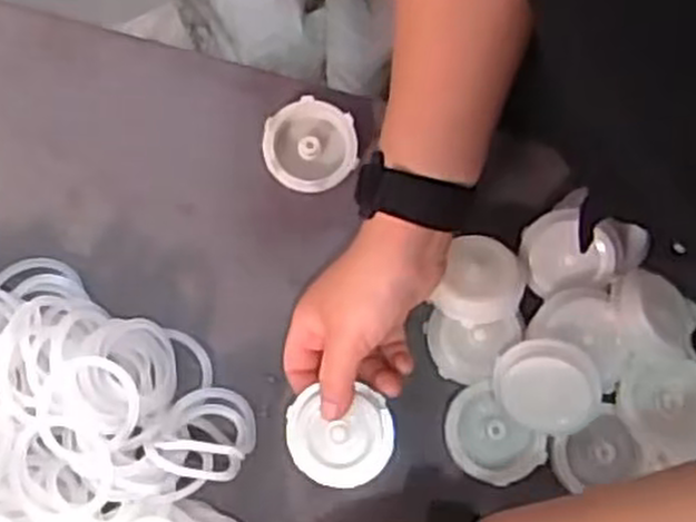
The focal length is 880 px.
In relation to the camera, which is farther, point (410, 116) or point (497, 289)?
point (497, 289)

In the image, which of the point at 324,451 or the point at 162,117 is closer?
the point at 324,451

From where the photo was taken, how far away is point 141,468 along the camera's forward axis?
49.0 centimetres

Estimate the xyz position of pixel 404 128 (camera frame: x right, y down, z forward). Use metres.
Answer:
(0.027, -0.066, 0.437)

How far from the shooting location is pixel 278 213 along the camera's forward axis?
0.56 meters

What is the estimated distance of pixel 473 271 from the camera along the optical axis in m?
0.54

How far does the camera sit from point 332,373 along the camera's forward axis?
475 mm

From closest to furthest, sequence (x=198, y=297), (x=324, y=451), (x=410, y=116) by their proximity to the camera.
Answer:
(x=410, y=116) → (x=324, y=451) → (x=198, y=297)

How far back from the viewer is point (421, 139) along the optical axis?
17.23 inches

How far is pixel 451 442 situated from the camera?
54.3 centimetres

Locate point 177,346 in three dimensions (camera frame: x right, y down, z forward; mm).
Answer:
(-106, 53, 537)

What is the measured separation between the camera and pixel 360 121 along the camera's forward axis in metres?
0.58

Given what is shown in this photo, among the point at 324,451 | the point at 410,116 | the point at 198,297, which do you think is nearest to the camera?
the point at 410,116

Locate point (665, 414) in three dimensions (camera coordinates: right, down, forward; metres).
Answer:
(0.179, 0.087, 0.528)

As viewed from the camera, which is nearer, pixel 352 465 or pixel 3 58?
pixel 352 465

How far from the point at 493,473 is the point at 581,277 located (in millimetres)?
128

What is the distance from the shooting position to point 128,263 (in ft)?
1.80

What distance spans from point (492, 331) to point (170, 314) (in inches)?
7.78

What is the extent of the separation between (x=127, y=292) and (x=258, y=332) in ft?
0.29

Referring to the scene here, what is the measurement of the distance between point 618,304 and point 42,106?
1.240 ft

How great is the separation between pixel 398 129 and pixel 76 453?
0.25 metres

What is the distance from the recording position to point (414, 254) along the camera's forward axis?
0.45m

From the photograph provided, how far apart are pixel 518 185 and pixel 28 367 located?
32.4 centimetres
